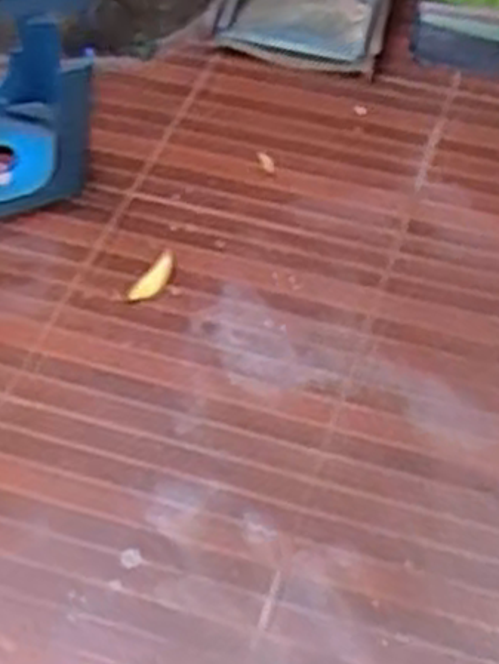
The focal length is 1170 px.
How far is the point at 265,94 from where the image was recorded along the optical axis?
5.925ft

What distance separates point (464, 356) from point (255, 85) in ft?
1.986

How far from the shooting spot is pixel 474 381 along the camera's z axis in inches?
56.67

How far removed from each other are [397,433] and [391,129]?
1.812 feet

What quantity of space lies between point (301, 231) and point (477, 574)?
1.830 feet

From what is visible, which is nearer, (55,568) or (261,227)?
(55,568)

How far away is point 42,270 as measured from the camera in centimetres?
160.0

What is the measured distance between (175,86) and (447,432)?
728 mm

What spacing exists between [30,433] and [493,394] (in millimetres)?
563

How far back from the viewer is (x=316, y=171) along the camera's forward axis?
1700mm

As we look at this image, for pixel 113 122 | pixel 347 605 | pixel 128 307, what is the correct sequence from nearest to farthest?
pixel 347 605 < pixel 128 307 < pixel 113 122

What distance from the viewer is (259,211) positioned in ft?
5.426

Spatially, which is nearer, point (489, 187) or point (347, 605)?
point (347, 605)

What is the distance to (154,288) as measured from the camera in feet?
5.111

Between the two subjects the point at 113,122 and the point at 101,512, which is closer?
the point at 101,512

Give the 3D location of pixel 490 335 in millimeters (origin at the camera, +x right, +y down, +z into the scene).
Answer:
(308, 4, 1483)

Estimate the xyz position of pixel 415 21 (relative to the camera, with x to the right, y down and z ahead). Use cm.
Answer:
(27.0, -50.6, 186.3)

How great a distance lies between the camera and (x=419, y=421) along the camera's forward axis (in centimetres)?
141.6

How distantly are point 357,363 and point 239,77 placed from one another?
0.578 metres

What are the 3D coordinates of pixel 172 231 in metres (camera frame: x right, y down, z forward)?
(-0.106, -0.139, 1.613)

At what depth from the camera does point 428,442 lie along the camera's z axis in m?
1.397

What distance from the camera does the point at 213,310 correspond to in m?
1.537

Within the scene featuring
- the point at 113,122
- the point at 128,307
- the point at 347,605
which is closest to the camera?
the point at 347,605
